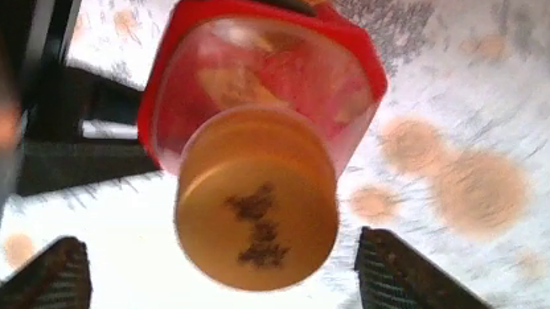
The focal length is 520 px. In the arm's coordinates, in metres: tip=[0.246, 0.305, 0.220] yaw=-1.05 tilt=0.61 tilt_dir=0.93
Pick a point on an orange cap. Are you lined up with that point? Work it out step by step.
Orange cap: at (255, 200)
Spot straight below the gripper: (224, 257)
Offset right in the image ≈ 0.008 m
Offset up in the image ≈ 0.012 m
Image right, in the arm's axes = (cos(yaw), sin(yaw)) = (cos(-1.05), sin(-1.05)) = (0.498, -0.867)
Image up, in the arm's axes = (-sin(yaw), cos(yaw)) = (0.867, 0.498)
Move = offset right × image right + offset up × image up = 0.008 × (0.498, -0.867) + 0.012 × (0.867, 0.498) = (0.014, -0.001) m
New position = tip + move = (0.246, 0.305) + (0.014, -0.001) = (0.260, 0.304) m
Length of the move = √(0.014² + (-0.001)²) = 0.014 m
Lined up (within 0.02 m)? 0.014 < 0.02, so yes
